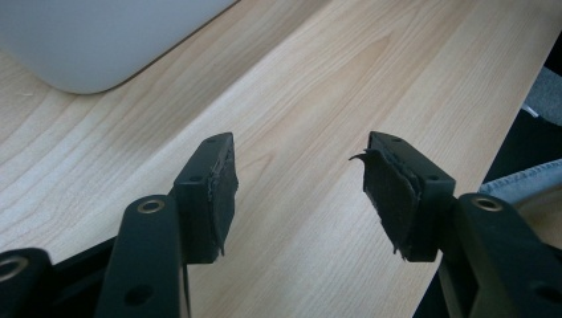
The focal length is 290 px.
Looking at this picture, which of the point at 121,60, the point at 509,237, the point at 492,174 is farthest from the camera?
the point at 492,174

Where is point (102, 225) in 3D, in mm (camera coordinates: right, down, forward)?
(-93, 35, 148)

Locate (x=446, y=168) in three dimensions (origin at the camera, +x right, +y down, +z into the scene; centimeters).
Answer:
(11.7, 0.7, 20.3)

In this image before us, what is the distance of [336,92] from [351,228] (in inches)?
3.72

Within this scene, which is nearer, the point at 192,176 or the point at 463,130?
the point at 192,176

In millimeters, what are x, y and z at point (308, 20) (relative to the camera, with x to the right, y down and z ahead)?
(21, -106, 220)

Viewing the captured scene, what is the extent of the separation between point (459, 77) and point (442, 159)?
79 millimetres

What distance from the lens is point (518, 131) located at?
12.84 inches

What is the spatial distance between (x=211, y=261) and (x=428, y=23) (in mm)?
265

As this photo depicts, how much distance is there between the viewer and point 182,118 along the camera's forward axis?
17.5 cm

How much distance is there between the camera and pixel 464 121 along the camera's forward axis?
22.0 centimetres

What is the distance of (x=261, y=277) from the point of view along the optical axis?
0.156m

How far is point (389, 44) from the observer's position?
0.752 feet

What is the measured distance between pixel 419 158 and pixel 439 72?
0.596ft

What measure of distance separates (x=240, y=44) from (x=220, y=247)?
15.7 centimetres

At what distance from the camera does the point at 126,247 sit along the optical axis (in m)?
0.061

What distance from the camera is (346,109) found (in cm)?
20.1

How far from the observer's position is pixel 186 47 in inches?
7.49

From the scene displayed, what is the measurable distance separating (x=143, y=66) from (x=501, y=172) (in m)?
0.362

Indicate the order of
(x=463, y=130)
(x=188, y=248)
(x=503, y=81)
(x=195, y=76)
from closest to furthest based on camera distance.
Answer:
(x=188, y=248), (x=195, y=76), (x=463, y=130), (x=503, y=81)

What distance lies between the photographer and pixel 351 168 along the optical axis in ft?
0.617

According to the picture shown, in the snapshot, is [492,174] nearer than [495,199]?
No

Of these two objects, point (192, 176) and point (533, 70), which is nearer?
point (192, 176)
